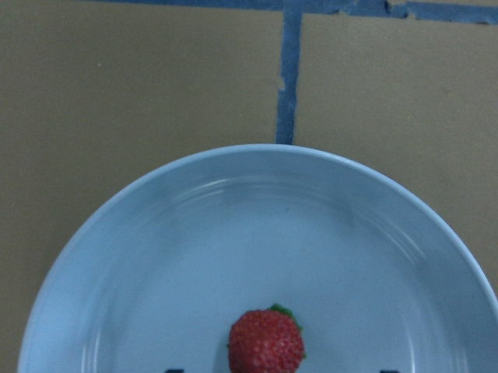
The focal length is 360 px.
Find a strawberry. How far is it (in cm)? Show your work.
Position in the image: (266, 341)
Endpoints: (229, 339), (302, 339)
Apparent size = 302 - 229 = 73 px
Actual size ~ 3.3 cm
Depth = focal length * actual size / apparent size = 360 * 3.3 / 73 = 16.3 cm
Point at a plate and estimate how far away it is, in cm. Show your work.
Position in the image: (234, 159)
Endpoints: (57, 258), (474, 258)
Apparent size = 474 - 57 = 417 px
Actual size ~ 17.0 cm
Depth = focal length * actual size / apparent size = 360 * 17.0 / 417 = 14.7 cm
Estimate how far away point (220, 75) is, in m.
0.181
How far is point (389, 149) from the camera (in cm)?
17.6
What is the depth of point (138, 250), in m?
0.164
